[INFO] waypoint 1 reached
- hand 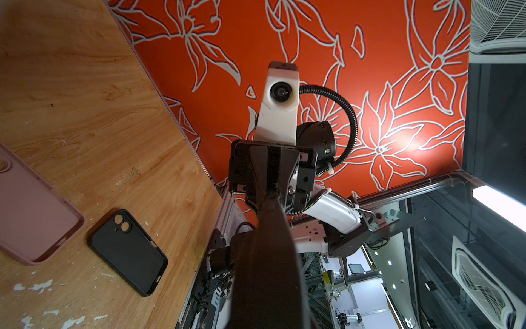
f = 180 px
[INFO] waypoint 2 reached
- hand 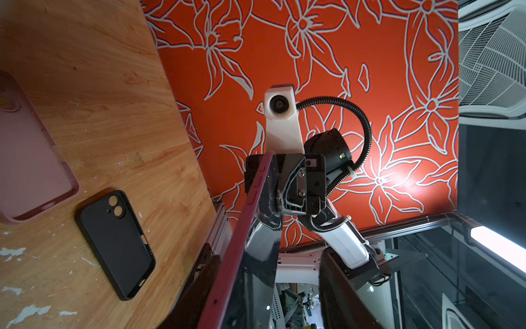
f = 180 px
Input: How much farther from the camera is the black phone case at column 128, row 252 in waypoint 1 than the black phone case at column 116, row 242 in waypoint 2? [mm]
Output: 47 mm
